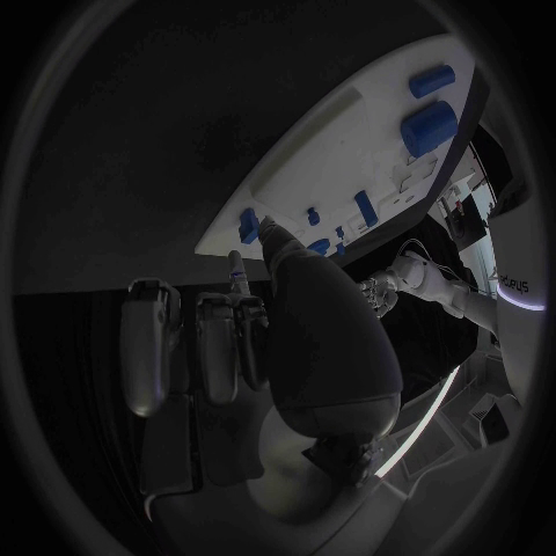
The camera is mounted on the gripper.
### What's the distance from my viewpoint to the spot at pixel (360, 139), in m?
approximately 0.101 meters

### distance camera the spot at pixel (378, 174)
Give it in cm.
approximately 16.9 centimeters

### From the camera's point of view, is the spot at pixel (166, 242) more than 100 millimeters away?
yes

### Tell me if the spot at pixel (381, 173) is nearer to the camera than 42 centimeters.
yes

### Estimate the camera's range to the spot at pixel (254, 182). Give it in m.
approximately 0.132 meters

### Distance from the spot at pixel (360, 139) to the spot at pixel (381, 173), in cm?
approximately 10.3 centimeters

